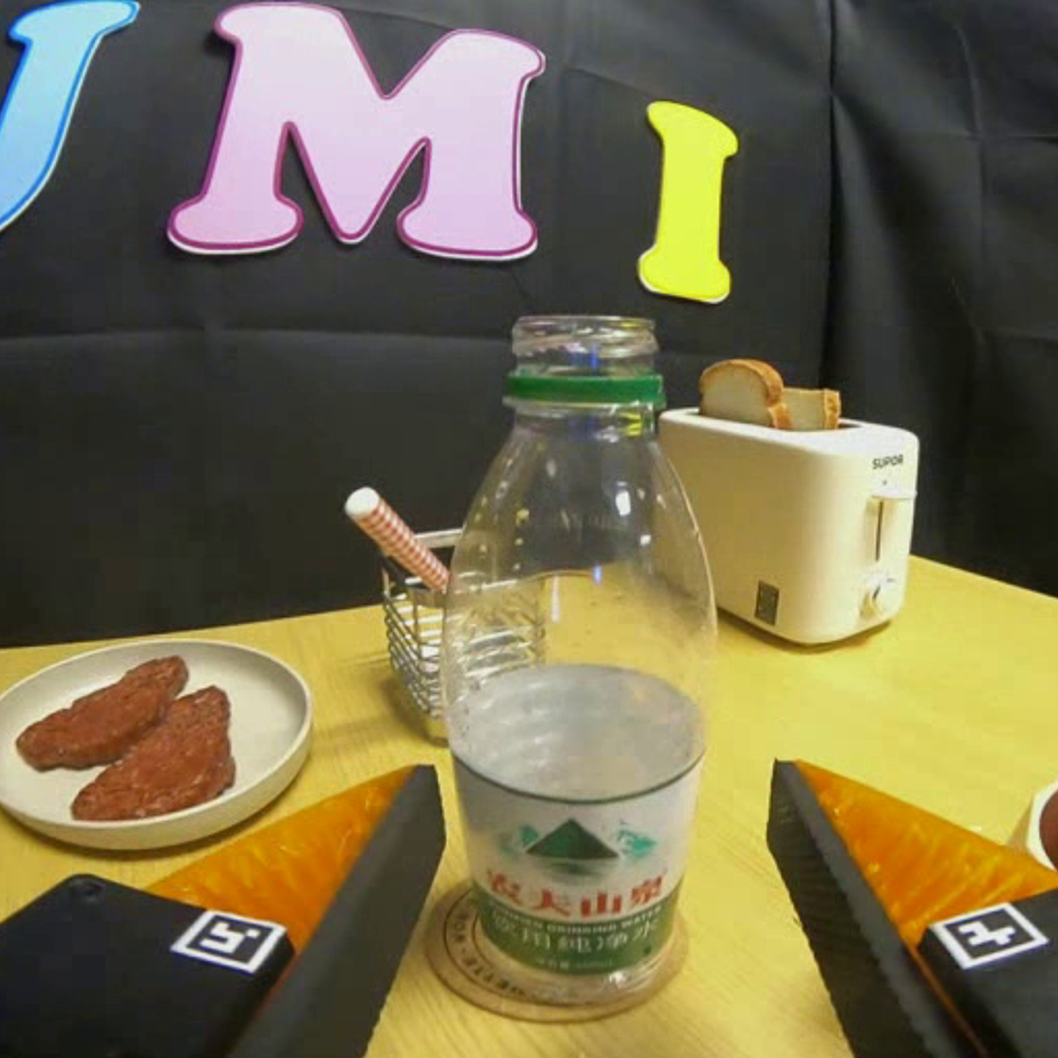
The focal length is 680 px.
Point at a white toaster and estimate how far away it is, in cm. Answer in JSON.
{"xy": [798, 492], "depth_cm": 43.4}
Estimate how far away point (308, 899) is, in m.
0.081
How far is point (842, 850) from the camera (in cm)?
10.0
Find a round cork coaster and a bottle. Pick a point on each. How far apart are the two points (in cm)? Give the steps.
Round cork coaster: at (459, 957), depth ≈ 16.4 cm
Bottle: at (577, 606), depth ≈ 12.7 cm
Offset in the image plane ≈ 15.0 cm
Depth offset = 16.4 − 12.7 = 3.7 cm
Distance = √(offset in the image plane² + depth offset²) = √(15.0² + 3.7²) = 15.4 cm
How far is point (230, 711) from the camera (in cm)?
31.2
